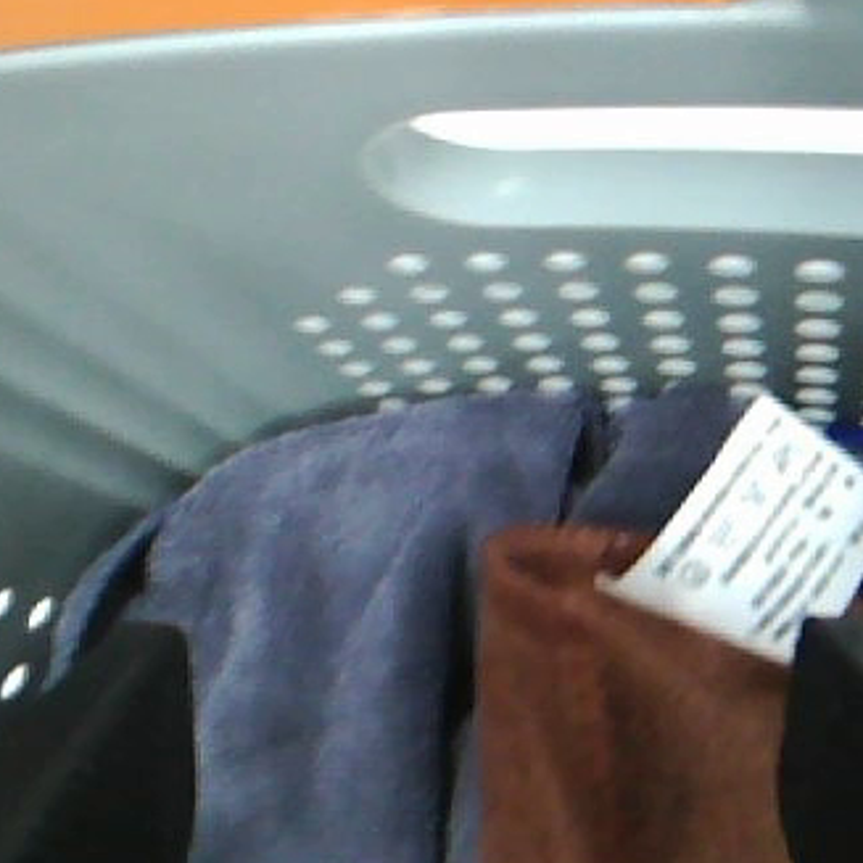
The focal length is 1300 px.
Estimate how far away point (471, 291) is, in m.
0.171
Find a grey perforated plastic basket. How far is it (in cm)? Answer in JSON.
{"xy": [43, 302], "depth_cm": 16.4}
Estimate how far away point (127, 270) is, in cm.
16.2
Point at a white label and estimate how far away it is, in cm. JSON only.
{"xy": [753, 529], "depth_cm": 17.0}
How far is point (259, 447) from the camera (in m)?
0.212
